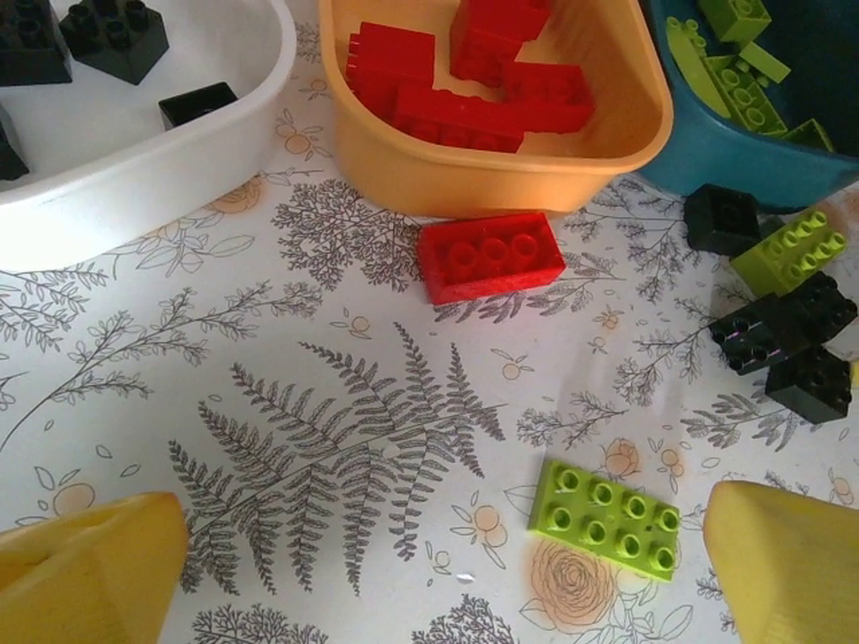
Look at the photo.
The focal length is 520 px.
Please give the horizontal and the vertical move that line up the jaws with the lime brick at [729, 23].
[A] right: 20.8 centimetres; up: 10.3 centimetres [B] left: 20.8 centimetres; up: 10.3 centimetres [C] left: 20.8 centimetres; down: 10.3 centimetres [D] right: 20.8 centimetres; down: 10.3 centimetres
[A] right: 20.8 centimetres; up: 10.3 centimetres
If I want the jaws centered on the orange tub at [416, 177] vertically in the wrist view, how far up or down do I go?
[A] down: 3.0 centimetres [B] up: 3.0 centimetres
[B] up: 3.0 centimetres
How far is the red lego at [478, 258] from where the fingertips are?
[A] 93.8 centimetres [B] 16.3 centimetres [C] 29.3 centimetres [D] 52.4 centimetres
[B] 16.3 centimetres
How far should I advance the hand so its fingertips are level with the lime brick at [729, 23]?
[A] 62.6 centimetres [B] 35.7 centimetres
[B] 35.7 centimetres
The green brick at [583, 510] is to the right of the end effector, true?
[A] No [B] Yes
[B] Yes
fingertips to the orange tub at [416, 177], forward component along the gripper's pointing direction only?
[A] 32.3 centimetres [B] 15.8 centimetres [C] 11.0 centimetres [D] 22.6 centimetres
[B] 15.8 centimetres
From the tips of the fingers, how far forward along the approach axis is the green brick at [583, 510]?
[A] 27.4 centimetres [B] 16.0 centimetres [C] 46.8 centimetres [D] 9.4 centimetres
[D] 9.4 centimetres
How far to the side of the end effector does the orange tub at [416, 177] lie? Answer in centimeters.
left: 1.0 centimetres
